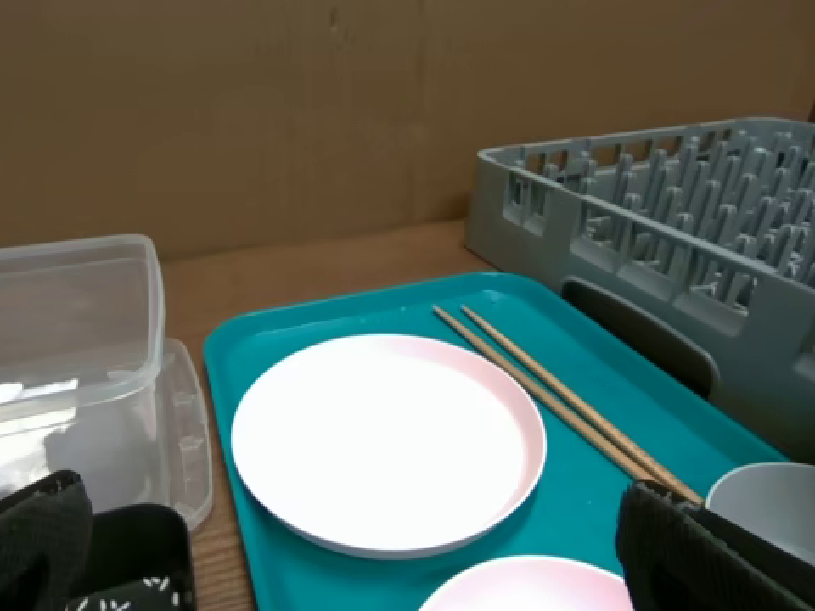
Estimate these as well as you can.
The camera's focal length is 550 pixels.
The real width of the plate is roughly 0.181 m.
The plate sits 0.348 m from the camera.
